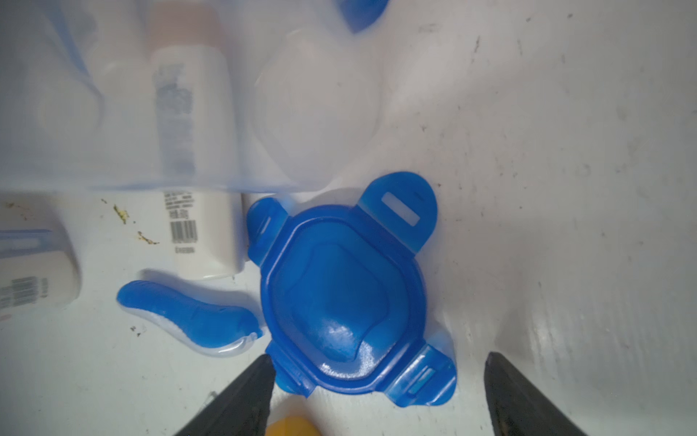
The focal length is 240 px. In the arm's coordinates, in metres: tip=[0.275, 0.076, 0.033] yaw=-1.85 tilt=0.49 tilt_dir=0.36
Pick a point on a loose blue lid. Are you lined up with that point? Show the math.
Loose blue lid: pixel (339, 295)
Where the gripper would land: (379, 347)
Gap right in the image ≈ -0.018 m
Gap up in the image ≈ 0.021 m
Image right, in the arm's axes = (cos(yaw), sin(yaw)) = (cos(-1.85), sin(-1.85)) = (-0.276, -0.961)
Image up, in the arm's axes = (-sin(yaw), cos(yaw)) = (0.961, -0.276)
Move = gap right × image right + gap up × image up = -0.018 × (-0.276, -0.961) + 0.021 × (0.961, -0.276) = (0.025, 0.012) m
Target = tip + move = (0.275, 0.076) + (0.025, 0.012) = (0.300, 0.088) m
Distance to move = √(0.025² + 0.012²) = 0.028 m
Lined up (within 0.02 m)? 0.028 ≥ 0.02, so no
